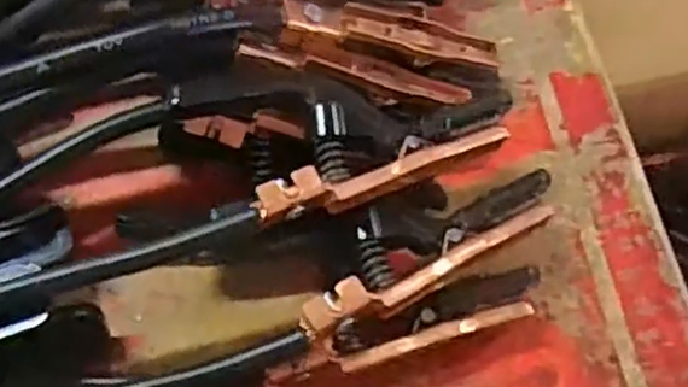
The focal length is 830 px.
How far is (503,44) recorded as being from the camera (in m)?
0.36

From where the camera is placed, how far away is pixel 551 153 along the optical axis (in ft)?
1.11

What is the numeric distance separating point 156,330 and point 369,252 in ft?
0.28

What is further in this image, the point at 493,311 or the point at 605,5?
the point at 605,5

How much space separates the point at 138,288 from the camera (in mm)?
308

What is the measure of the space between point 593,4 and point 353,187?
10.83 inches

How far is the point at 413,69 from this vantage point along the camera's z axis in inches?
12.70

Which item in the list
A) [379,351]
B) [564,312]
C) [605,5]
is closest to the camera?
[379,351]

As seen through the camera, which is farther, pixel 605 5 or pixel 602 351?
pixel 605 5

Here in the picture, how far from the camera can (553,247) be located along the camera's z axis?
0.32 m

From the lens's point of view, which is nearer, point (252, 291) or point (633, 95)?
point (252, 291)

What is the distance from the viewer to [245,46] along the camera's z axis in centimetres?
29.0

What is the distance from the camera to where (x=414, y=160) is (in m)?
0.28

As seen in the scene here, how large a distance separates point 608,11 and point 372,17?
222mm

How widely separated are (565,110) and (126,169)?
181 mm

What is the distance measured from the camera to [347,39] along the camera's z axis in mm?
305

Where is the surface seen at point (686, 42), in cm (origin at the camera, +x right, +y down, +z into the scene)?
(19.5, -8.7, 48.8)

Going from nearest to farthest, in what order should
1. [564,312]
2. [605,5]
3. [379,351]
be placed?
[379,351] < [564,312] < [605,5]

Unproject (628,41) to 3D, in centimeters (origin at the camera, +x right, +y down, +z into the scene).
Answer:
(15.9, -8.6, 47.7)

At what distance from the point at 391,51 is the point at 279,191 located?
84mm

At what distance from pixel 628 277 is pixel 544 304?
3.5cm

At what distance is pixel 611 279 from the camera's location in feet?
1.05

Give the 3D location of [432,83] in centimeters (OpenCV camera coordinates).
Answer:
(3.4, -4.3, 32.3)
